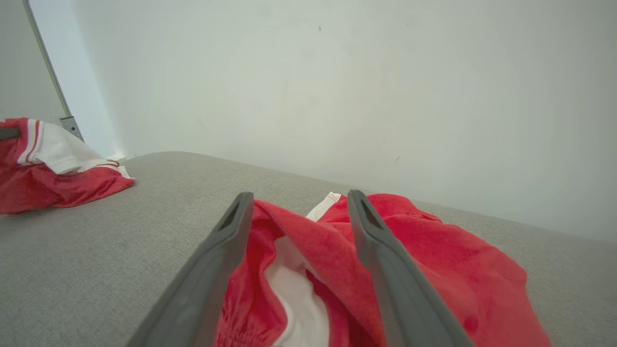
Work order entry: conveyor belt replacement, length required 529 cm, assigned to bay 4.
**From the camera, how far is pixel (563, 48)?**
About 320 mm from the camera.

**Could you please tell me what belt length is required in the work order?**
The required belt length is 529 cm.

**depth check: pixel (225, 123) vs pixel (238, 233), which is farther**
That would be pixel (225, 123).

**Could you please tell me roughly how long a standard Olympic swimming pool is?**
About 50 metres.

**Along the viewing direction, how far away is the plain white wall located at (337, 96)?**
It's 496 mm away.

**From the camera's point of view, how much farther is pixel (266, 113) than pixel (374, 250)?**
517 mm, approximately.

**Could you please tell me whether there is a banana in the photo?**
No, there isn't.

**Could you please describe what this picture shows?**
Two dark gripper fingers are positioned over a crumpled red and white piece of fabric on a grey surface, with another red and white piece at the left and a pale wall behind.

